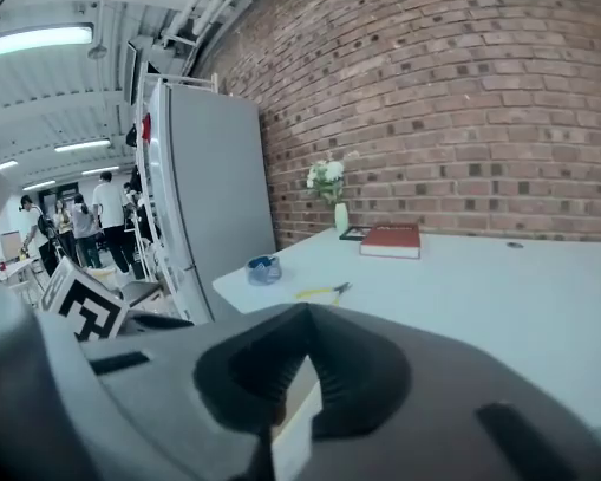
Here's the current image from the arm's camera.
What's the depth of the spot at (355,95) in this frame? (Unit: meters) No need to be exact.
0.57 meters from the camera.

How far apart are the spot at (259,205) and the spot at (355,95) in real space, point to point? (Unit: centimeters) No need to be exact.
Looks like 72 centimeters.

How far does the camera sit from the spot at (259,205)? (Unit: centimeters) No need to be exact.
97 centimeters, roughly.

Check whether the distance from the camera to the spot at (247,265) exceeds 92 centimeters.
No.

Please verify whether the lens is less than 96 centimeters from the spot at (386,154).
Yes.

